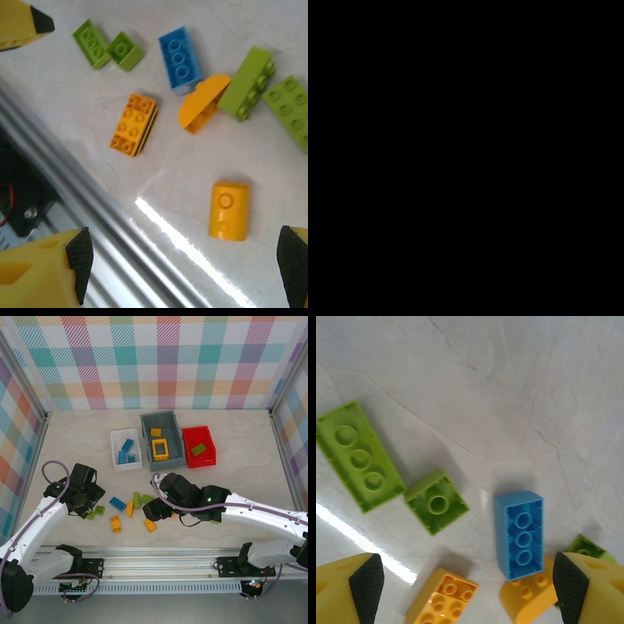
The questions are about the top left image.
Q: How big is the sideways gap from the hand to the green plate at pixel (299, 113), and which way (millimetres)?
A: Just about 100 mm right.
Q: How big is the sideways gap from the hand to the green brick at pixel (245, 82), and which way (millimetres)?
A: Just about 56 mm right.
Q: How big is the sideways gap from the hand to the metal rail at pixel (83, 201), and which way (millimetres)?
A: Just about 113 mm left.
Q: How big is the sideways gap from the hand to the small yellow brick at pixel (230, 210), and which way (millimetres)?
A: Just about 40 mm right.
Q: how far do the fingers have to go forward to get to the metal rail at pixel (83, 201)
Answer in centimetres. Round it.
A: 19 cm more.
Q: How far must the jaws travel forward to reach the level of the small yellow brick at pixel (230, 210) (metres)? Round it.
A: About 0.12 m, forward only.
